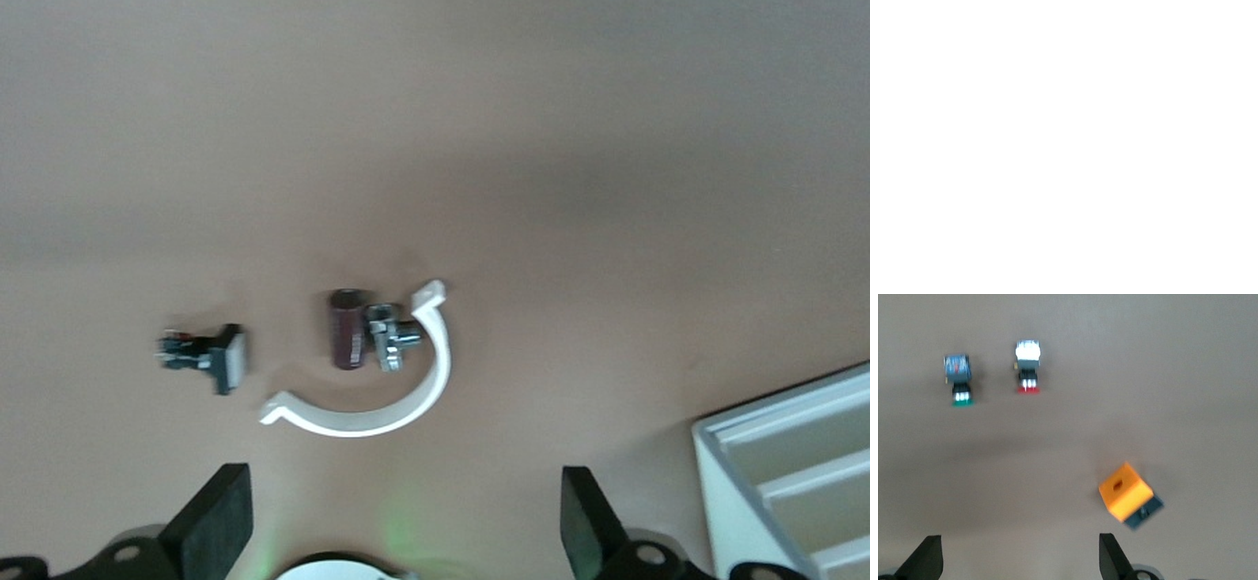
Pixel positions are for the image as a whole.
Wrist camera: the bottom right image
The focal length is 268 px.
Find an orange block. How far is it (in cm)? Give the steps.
Location: (1125, 492)
Endpoints: (1109, 476), (1147, 519)
Apparent size = √((1147 − 1109)² + (519 − 476)²) = 57 px
Actual size ≈ 9.5 cm
Distance from the camera = focal length × actual size ÷ apparent size = 268 × 9.5 ÷ 57 = 44.7 cm
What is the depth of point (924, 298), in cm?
39.6
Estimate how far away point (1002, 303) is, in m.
0.400
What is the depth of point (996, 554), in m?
0.557
